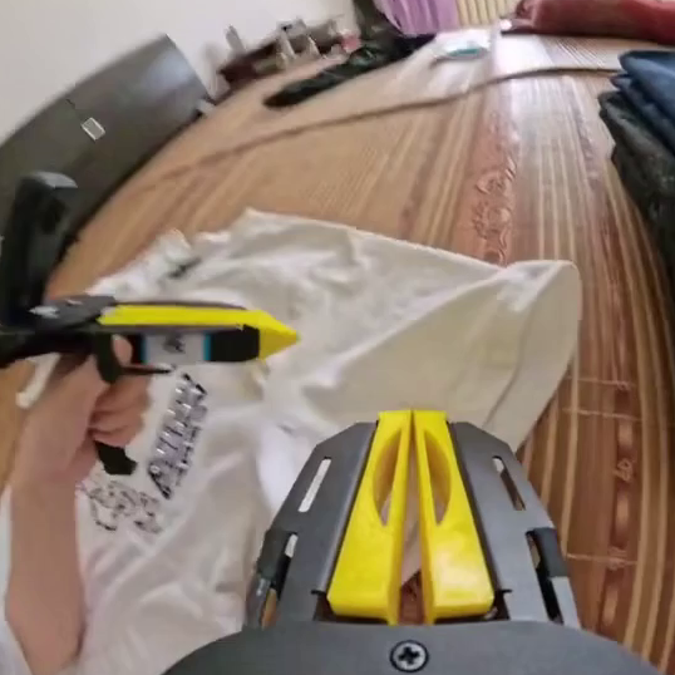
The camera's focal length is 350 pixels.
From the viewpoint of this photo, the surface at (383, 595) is 52 millimetres away.
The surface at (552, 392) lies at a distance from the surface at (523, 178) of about 231 millimetres.
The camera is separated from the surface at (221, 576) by 218 millimetres.
